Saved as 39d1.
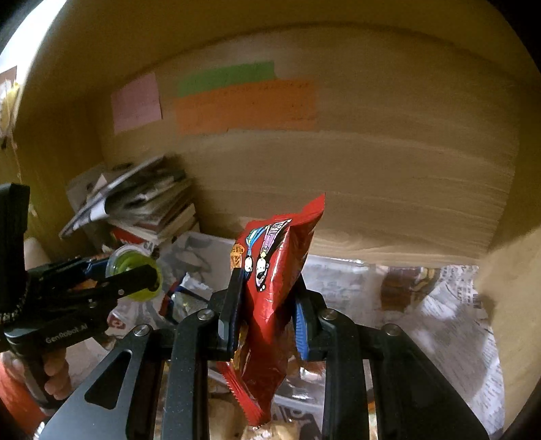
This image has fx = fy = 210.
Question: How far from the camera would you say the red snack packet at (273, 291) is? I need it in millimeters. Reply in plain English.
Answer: It's about 86 mm away.

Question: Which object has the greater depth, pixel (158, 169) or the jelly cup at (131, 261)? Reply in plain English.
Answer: Pixel (158, 169), by depth.

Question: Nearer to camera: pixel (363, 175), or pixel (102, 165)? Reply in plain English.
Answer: Pixel (363, 175) is nearer.

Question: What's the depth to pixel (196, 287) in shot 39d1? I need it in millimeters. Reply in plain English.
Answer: Looks like 231 mm.

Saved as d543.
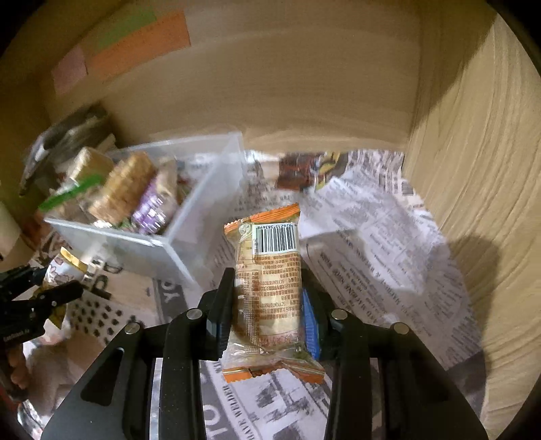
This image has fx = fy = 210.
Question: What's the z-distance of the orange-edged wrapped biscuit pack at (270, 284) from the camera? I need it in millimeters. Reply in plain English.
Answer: The orange-edged wrapped biscuit pack at (270, 284) sits about 103 mm away.

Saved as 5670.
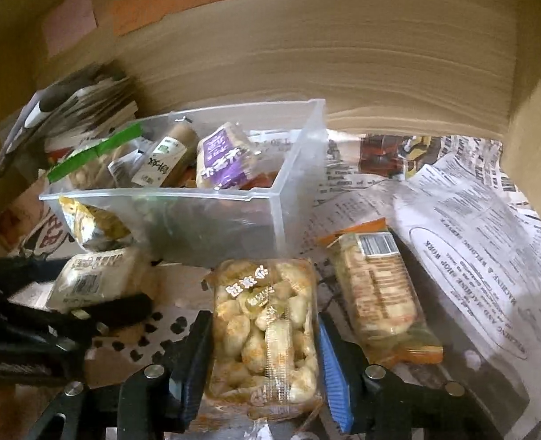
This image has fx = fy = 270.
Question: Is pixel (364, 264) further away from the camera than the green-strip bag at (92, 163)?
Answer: No.

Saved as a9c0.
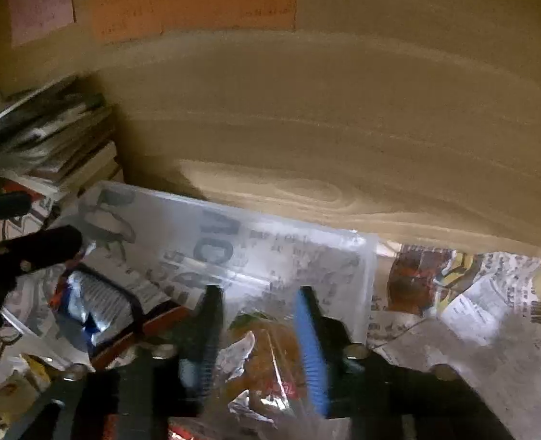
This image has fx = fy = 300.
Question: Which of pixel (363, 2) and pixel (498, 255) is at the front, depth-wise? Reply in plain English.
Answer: It looks like pixel (363, 2) is nearer.

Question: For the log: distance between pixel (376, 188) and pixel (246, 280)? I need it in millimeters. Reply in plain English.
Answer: About 148 mm.

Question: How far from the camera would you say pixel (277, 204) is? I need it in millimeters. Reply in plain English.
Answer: Roughly 308 mm.

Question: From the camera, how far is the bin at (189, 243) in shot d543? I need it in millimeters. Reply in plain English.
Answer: 141 mm from the camera.

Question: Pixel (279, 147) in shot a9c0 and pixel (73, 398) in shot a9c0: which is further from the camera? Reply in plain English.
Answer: Probably pixel (279, 147) in shot a9c0.

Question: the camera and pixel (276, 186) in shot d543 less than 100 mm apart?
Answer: No.

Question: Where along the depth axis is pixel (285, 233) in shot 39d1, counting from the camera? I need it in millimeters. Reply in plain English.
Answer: Roughly 92 mm from the viewpoint.

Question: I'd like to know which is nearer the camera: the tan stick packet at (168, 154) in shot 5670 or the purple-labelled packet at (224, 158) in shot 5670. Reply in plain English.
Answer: The purple-labelled packet is nearer.

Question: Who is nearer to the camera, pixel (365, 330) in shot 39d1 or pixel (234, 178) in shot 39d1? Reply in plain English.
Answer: That's pixel (365, 330) in shot 39d1.

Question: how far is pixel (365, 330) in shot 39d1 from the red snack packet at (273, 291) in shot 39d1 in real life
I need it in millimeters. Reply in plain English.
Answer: That's roughly 42 mm.

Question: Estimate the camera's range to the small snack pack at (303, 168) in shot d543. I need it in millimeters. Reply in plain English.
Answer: Roughly 285 mm from the viewpoint.

